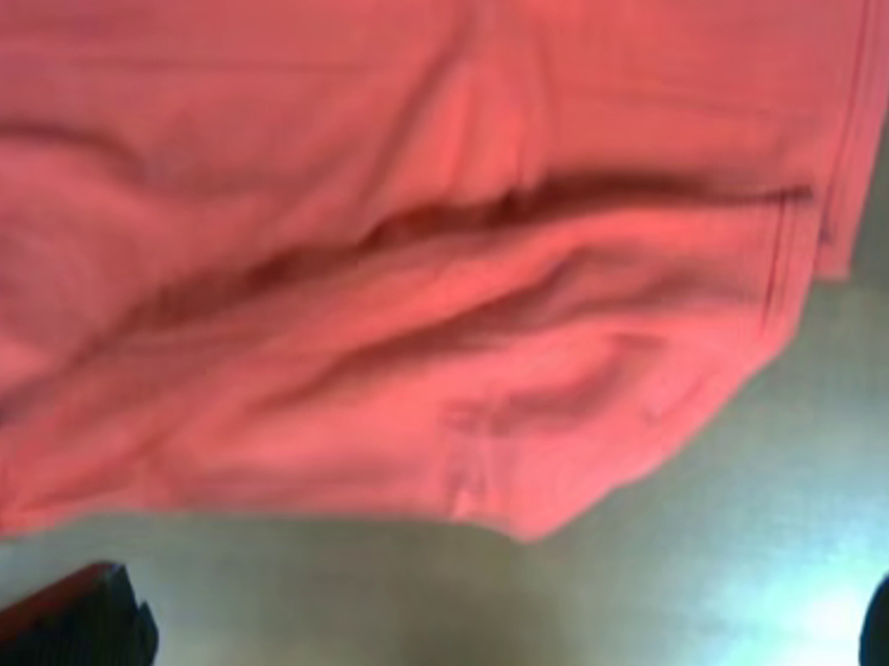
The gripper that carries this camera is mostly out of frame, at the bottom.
Right or left: which way to slide the gripper toward the cloth @ 316,233? Answer: The cloth @ 316,233 is positioned to the gripper's left.
How far forward, along the gripper's axis, is the cloth @ 316,233 from the tips of the jaws? Answer: In the pointing direction, the distance still to close between the jaws and the cloth @ 316,233 is 30.8 cm.
